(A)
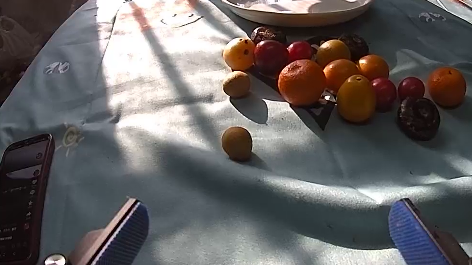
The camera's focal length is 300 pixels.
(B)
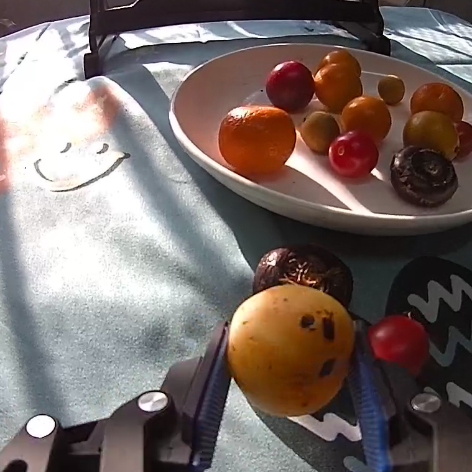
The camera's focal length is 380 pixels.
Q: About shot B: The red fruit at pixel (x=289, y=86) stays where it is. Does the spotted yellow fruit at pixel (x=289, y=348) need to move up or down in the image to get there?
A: Up.
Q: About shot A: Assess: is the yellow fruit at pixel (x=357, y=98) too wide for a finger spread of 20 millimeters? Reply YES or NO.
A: YES.
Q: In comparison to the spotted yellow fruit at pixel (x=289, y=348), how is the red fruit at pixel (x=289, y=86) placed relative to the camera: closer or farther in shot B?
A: Farther.
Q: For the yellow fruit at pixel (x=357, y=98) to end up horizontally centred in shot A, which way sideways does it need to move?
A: Left.
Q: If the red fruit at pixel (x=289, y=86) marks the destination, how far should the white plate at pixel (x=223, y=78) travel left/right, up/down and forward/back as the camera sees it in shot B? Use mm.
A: 55 millimeters to the right, 18 millimeters down, 21 millimeters back.
